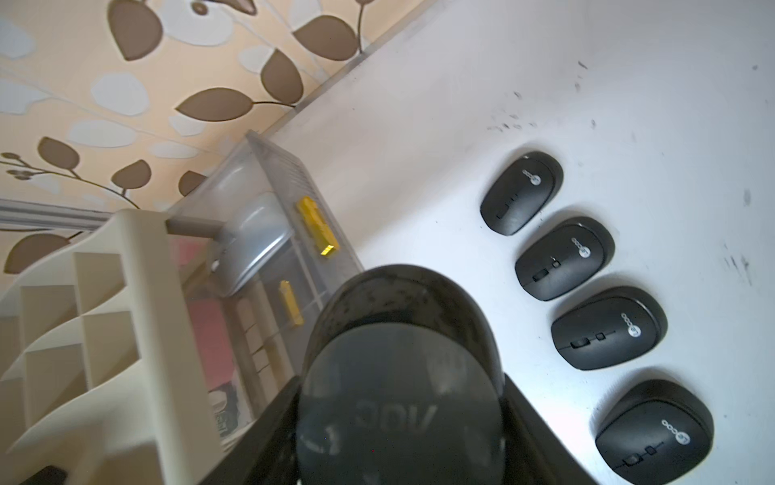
**What is the current distance between the fingertips and the black mouse at pixel column 528, row 182 (mm)? Return JSON.**
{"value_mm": 275}

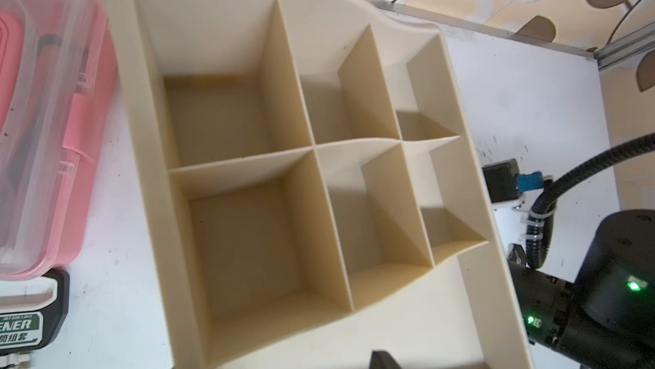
**What is the current distance between the fingertips and the beige organizer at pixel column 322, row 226 (mm)? Return JSON.**
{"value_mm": 46}

